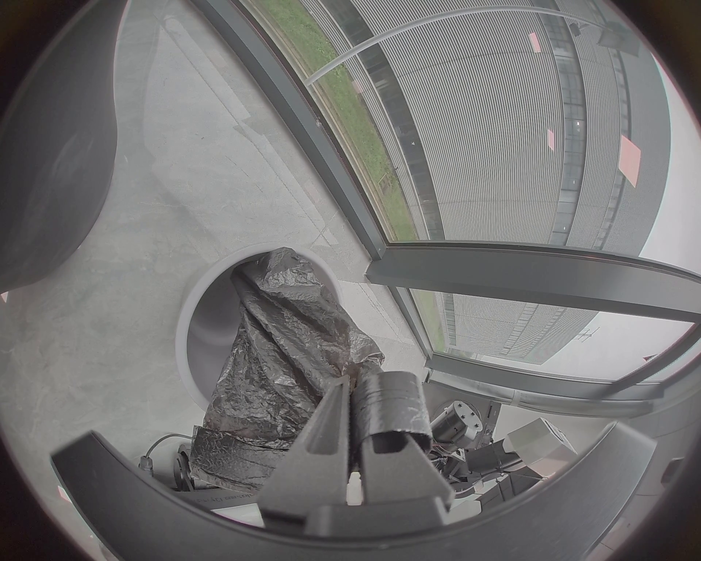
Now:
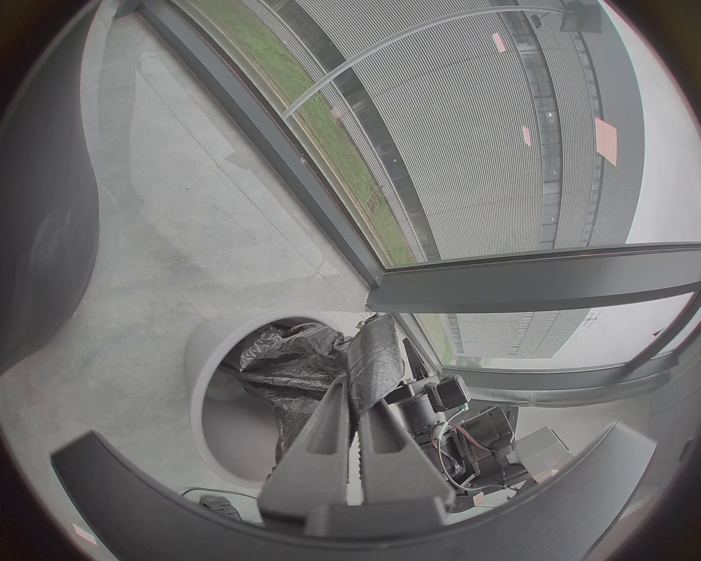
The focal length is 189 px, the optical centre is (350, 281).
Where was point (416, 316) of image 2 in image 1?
[414, 296]
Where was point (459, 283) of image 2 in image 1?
[460, 265]
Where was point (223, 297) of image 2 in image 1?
[226, 244]
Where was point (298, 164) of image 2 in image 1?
[313, 127]
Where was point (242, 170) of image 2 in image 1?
[258, 127]
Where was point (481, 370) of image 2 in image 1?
[470, 361]
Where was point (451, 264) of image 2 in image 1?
[457, 245]
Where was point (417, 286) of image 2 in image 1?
[418, 264]
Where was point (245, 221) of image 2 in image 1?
[255, 175]
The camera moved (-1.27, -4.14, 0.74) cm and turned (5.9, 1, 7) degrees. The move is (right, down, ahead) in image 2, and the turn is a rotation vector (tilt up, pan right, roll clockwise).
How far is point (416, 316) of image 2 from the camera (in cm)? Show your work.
Same point in image 1: (414, 296)
Lens distortion: small
Corrected for the turn = (414, 296) rotated by (-5.9, -1, -7) degrees = (414, 308)
Shift in y = 308 - 316 = -8 px, too small to triangulate
Estimated depth ~ 100.3 cm
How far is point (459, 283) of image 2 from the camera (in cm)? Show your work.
Same point in image 1: (460, 265)
Lens distortion: too large to triangulate
Estimated depth ~ 56.2 cm
